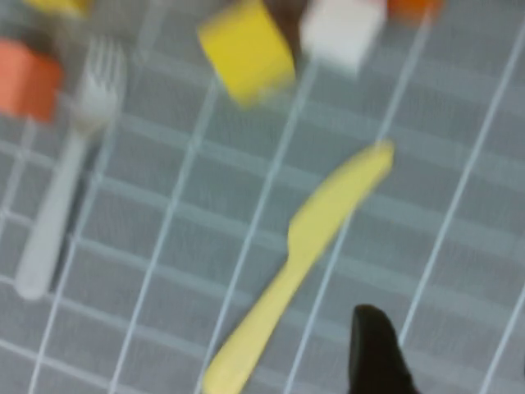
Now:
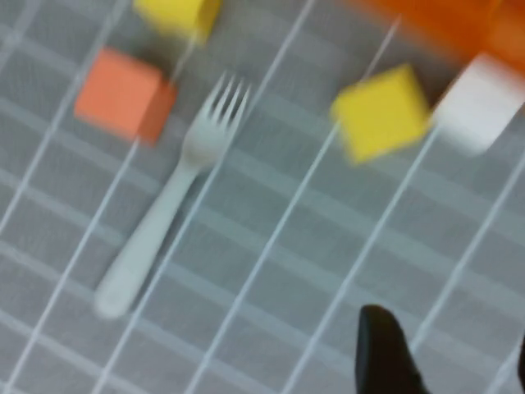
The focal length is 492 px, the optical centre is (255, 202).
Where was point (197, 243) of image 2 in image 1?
[103, 213]
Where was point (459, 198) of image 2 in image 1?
[352, 122]
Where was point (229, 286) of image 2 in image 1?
[141, 249]
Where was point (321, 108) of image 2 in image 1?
[200, 58]
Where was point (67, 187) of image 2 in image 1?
out of view
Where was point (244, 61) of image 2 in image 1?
[119, 26]
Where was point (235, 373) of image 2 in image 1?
[162, 335]
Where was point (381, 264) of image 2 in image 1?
[285, 202]
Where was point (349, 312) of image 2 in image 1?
[263, 255]
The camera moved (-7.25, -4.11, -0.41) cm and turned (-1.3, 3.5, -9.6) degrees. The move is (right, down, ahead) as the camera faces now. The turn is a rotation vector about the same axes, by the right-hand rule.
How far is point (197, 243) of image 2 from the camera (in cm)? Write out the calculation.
In image 1: (103, 213)
Lens distortion: small
Corrected for the turn = (103, 213) rotated by (1.3, -3.5, 9.6) degrees = (71, 173)
Disparity in x = 71 - 197 = -126 px
Pixels from centre = 71 - 255 = -184 px
Depth = (focal length * move right - pixels from centre * move ahead) / disparity = (492 * (-7.25) - (-184) * (-0.41)) / (-126) = (-3567 - 75.44) / (-126) = -3642.44 / (-126) = 28.9 cm
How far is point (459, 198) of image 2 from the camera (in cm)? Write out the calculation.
In image 1: (352, 122)
Lens distortion: small
Corrected for the turn = (352, 122) rotated by (1.3, -3.5, 9.6) degrees = (334, 126)
Disparity in x = 334 - 459 = -125 px
Pixels from centre = 334 - 255 = 79 px
Depth = (focal length * move right - pixels from centre * move ahead) / disparity = (492 * (-7.25) - 79 * (-0.41)) / (-125) = (-3567 - (-32.39)) / (-125) = -3534.61 / (-125) = 28.3 cm
